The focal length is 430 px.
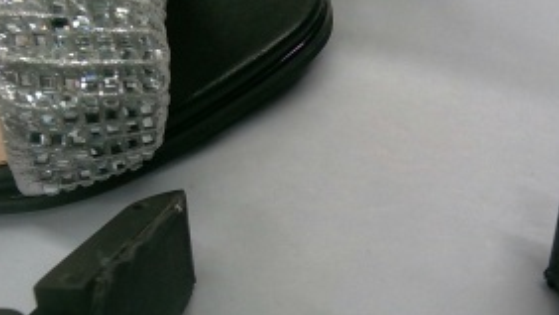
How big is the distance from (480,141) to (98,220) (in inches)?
4.27

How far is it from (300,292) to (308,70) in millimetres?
73

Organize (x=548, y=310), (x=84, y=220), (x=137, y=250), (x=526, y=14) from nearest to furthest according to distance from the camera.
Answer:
(x=137, y=250) < (x=548, y=310) < (x=84, y=220) < (x=526, y=14)

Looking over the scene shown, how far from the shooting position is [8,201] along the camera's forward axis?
0.369 feet

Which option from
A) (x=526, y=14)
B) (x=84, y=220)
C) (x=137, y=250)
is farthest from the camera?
(x=526, y=14)

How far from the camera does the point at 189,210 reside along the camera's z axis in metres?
0.119

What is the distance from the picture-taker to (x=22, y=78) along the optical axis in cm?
8.7

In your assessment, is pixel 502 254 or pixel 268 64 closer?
pixel 502 254

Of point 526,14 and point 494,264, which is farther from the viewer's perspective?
point 526,14

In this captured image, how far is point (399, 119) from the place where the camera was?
0.421ft

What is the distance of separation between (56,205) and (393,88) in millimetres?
102

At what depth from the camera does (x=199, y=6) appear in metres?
0.137

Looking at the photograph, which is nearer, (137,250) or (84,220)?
(137,250)

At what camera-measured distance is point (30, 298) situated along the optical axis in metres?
0.109

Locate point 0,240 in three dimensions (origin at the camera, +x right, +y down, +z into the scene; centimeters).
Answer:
(-7.2, 2.2, 12.0)

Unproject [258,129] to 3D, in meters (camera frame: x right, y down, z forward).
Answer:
(-0.006, -0.008, 0.132)

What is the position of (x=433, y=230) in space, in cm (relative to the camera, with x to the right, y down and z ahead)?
(4.0, 1.9, 10.7)

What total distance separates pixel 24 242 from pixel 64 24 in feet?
0.204

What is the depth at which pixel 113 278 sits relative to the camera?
0.064 meters

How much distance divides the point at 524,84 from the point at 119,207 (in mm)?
127

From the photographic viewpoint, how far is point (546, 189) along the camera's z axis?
0.363 feet

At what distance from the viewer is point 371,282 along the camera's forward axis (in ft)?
0.334
